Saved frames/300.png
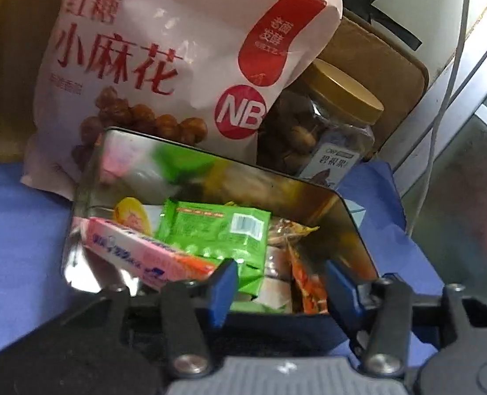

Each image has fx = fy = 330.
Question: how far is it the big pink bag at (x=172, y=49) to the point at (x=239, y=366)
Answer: 20.0 cm

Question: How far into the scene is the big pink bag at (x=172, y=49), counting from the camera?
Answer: 20.2 cm

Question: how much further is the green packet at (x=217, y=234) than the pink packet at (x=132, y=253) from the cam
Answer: 3.3 cm

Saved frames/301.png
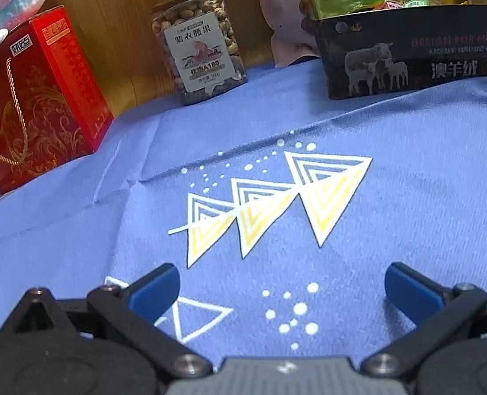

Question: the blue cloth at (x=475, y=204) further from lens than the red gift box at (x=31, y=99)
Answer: No

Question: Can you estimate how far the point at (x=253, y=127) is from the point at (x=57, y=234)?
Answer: 21.2 cm

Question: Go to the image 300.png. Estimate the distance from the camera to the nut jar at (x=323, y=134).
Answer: 28.1 cm

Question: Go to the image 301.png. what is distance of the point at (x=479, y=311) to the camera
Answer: 6.6 cm

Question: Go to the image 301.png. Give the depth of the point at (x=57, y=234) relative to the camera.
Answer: 27.1 cm

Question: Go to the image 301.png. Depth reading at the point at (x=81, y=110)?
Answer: 37.4 cm

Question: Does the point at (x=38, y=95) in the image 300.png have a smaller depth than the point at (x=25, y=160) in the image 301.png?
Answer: Yes

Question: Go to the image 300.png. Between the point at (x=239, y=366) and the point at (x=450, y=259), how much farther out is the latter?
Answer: 38.9 cm

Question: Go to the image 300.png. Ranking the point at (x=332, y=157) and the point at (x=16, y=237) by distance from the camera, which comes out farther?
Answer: The point at (x=332, y=157)

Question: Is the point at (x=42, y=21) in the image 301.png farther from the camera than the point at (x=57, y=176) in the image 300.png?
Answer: Yes

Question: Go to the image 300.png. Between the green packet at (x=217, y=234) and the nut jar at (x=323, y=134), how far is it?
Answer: 14.0 cm

